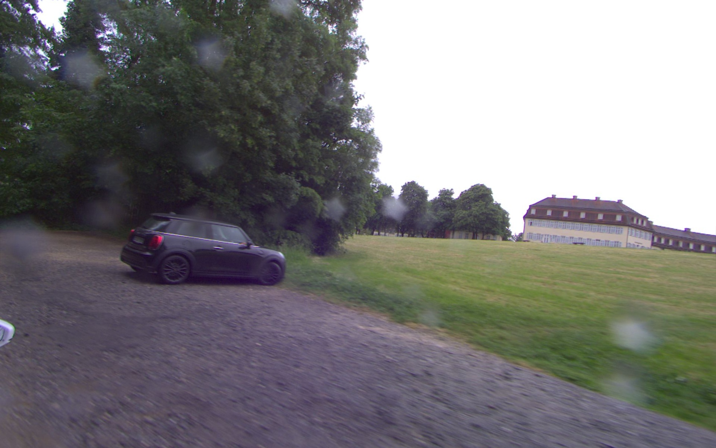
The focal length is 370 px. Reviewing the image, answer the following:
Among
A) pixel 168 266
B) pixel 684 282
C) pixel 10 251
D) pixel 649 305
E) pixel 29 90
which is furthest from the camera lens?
pixel 684 282

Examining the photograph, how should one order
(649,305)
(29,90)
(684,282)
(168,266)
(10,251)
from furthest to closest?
(684,282) → (29,90) → (649,305) → (10,251) → (168,266)

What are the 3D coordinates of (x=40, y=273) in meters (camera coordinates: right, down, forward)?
(-6.24, 0.74, 7.20)

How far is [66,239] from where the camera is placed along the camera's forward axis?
13.0 m

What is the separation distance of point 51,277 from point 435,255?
22383 millimetres

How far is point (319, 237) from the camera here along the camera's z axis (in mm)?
20268

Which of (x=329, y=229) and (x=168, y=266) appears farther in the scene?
(x=329, y=229)

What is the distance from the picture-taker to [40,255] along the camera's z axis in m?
9.29

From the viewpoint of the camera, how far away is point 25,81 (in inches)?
618

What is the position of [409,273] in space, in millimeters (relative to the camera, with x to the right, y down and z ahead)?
(1997, 1506, 14822)

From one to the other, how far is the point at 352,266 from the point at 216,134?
6.89 meters

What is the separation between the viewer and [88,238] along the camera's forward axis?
14049 millimetres

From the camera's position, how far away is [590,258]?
30376mm

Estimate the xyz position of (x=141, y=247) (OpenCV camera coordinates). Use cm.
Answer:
(-453, 27, 764)

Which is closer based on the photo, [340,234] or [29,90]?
[29,90]

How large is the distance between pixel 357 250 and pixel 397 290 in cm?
1769

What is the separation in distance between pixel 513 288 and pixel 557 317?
3.99 metres

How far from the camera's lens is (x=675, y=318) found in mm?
9973

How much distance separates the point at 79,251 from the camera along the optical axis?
1096 centimetres

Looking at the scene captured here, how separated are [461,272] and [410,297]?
8079 mm

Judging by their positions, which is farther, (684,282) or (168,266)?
(684,282)

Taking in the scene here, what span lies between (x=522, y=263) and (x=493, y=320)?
56.7 ft

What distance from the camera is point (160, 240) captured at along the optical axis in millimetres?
7390
